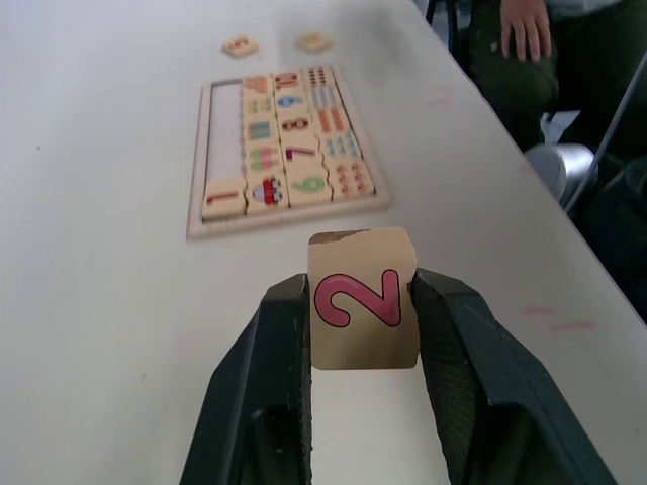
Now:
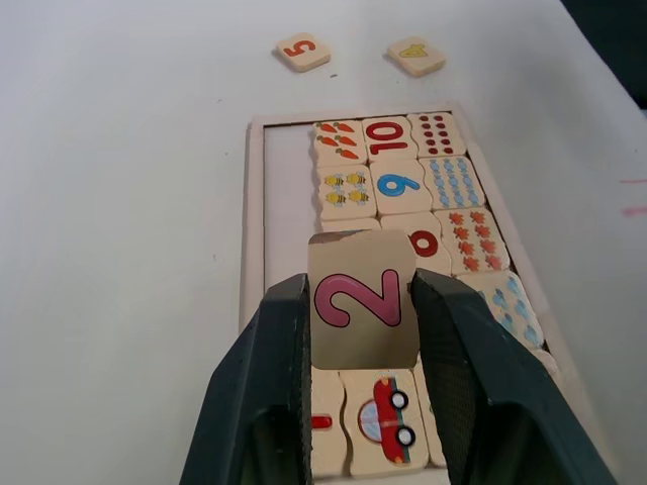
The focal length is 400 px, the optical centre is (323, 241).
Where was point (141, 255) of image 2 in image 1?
[132, 157]
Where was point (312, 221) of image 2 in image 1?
[239, 128]
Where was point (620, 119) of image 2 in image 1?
[436, 62]
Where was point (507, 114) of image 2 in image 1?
[367, 66]
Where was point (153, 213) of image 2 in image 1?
[139, 137]
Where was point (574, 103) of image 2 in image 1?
[410, 56]
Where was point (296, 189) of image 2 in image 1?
[230, 115]
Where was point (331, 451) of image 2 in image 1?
[240, 221]
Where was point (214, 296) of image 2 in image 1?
[177, 169]
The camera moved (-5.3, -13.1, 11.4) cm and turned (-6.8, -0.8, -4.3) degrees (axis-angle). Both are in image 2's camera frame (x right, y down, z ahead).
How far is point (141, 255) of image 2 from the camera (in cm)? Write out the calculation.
Same point in image 1: (132, 157)
Lens distortion: small
Without the rotation = (132, 157) rotated by (6.8, 0.8, 4.3) degrees = (141, 92)
Parallax in y = 92 - 255 = -163 px
Pixels from centre = 92 - 241 = -149 px
Depth = (focal length × move down - pixels from centre × move ahead) / parallax = (400 × (-13.1) - (-149) × 11.4) / (-163) = (-5240 - (-1698.6)) / (-163) = -3541.4 / (-163) = 21.7 cm
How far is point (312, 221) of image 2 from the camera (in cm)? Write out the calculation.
Same point in image 1: (239, 128)
Lens distortion: small
Without the rotation = (239, 128) rotated by (6.8, 0.8, 4.3) degrees = (252, 69)
Parallax in y = 69 - 221 = -152 px
Pixels from centre = 69 - 241 = -172 px
Depth = (focal length × move down - pixels from centre × move ahead) / parallax = (400 × (-13.1) - (-172) × 11.4) / (-152) = (-5240 - (-1960.8)) / (-152) = -3279.2 / (-152) = 21.6 cm
